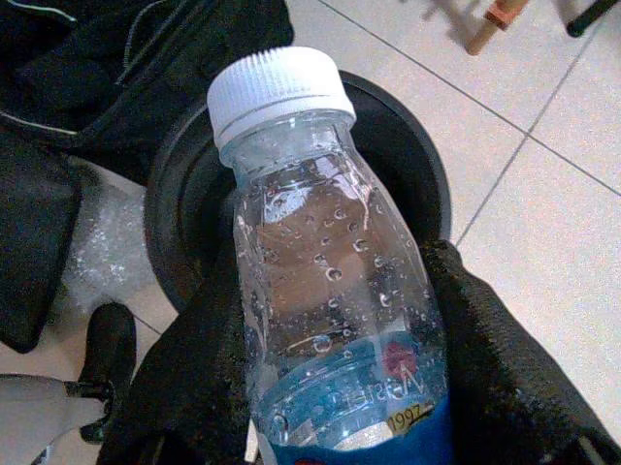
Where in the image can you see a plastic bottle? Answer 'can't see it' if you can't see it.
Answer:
(330, 292)
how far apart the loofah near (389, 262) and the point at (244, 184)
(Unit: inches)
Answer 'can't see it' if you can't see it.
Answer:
can't see it
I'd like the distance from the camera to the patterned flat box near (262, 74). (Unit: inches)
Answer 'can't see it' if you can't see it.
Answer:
can't see it
